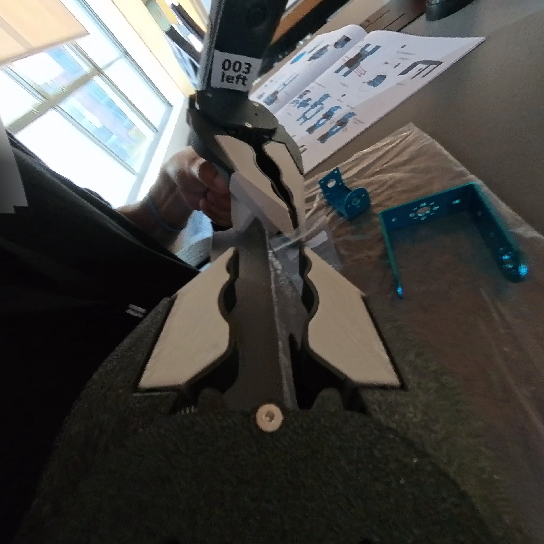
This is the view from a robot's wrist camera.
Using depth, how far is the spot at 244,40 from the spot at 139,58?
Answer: They're about 490.9 cm apart.
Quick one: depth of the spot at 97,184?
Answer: The camera is 211.2 cm from the spot at 97,184.
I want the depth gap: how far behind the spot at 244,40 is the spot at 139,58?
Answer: The gap is 328.7 cm.
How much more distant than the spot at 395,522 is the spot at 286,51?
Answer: That's about 80.0 cm.
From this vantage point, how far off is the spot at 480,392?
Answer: Maybe 11.2 cm.
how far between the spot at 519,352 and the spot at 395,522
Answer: roughly 12.5 cm
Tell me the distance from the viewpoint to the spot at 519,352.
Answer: About 11.2 cm.
